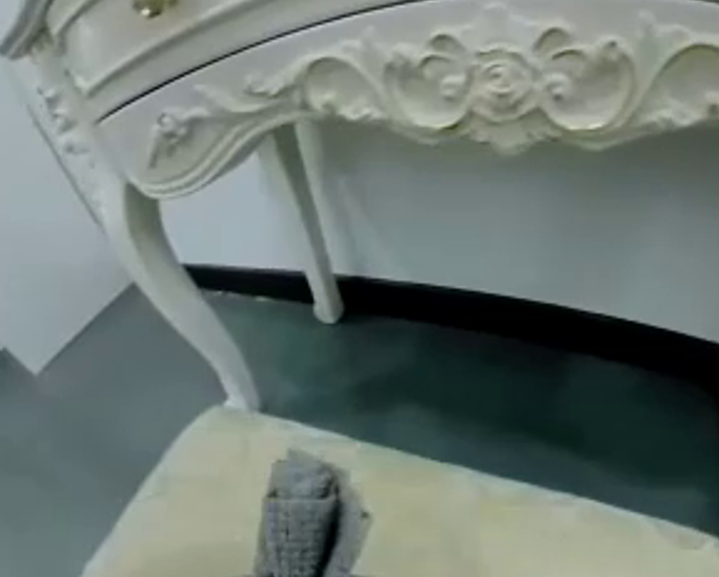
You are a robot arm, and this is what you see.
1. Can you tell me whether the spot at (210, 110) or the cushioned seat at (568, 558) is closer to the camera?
The cushioned seat at (568, 558) is nearer.
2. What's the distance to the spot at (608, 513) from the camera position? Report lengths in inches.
Around 5.4 inches.
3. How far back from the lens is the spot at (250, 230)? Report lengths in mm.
Maybe 1000 millimeters.
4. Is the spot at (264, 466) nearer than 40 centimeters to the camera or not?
yes
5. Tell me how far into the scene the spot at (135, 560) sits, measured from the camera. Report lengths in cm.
The depth is 14.3 centimeters.
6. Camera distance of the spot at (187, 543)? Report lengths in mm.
The spot at (187, 543) sits about 149 millimeters away.
